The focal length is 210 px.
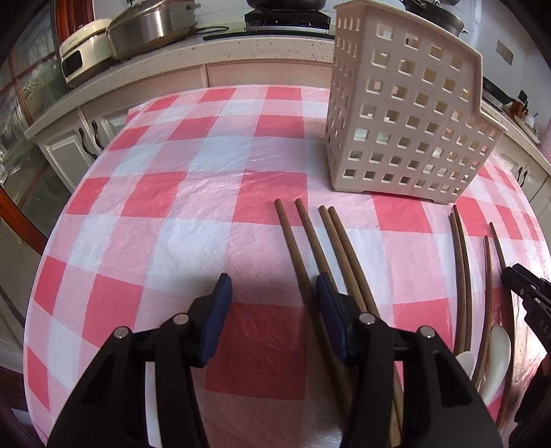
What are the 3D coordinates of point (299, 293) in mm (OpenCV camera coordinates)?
(15, 41, 126)

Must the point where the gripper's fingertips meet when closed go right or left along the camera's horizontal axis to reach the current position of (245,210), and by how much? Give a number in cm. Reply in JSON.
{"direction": "left", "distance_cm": 2.2}

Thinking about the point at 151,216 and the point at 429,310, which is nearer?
the point at 429,310

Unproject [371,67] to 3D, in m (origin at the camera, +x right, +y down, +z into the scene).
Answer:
(0.053, -0.087, 0.082)

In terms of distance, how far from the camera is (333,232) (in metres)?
0.147

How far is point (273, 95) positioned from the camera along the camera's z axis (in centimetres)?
29.2

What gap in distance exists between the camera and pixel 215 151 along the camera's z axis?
0.675 ft

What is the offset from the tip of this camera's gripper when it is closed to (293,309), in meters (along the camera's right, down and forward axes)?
(0.011, 0.015, -0.010)

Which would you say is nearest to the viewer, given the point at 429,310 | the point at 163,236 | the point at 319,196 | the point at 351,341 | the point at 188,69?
the point at 351,341

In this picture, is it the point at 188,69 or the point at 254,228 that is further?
the point at 188,69

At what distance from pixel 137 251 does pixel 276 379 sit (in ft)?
0.440

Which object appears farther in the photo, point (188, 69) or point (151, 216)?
point (188, 69)

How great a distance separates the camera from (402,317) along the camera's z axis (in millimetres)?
113

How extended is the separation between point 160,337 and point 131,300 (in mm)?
84

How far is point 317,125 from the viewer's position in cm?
23.6

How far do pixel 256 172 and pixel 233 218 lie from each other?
2.04 inches

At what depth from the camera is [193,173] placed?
0.187 m

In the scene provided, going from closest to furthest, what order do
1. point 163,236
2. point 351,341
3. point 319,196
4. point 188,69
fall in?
point 351,341, point 163,236, point 319,196, point 188,69

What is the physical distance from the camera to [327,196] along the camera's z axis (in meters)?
0.169

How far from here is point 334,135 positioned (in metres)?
0.157

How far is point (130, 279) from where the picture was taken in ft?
0.418

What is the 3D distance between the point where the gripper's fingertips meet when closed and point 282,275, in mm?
7

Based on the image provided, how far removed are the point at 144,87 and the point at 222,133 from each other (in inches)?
11.14

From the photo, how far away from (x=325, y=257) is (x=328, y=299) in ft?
0.157

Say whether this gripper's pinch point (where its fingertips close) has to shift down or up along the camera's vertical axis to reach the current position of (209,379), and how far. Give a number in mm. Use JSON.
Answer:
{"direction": "down", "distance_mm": 53}

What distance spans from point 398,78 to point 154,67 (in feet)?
1.320

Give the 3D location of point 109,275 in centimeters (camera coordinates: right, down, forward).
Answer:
(-13.1, 3.9, 12.8)
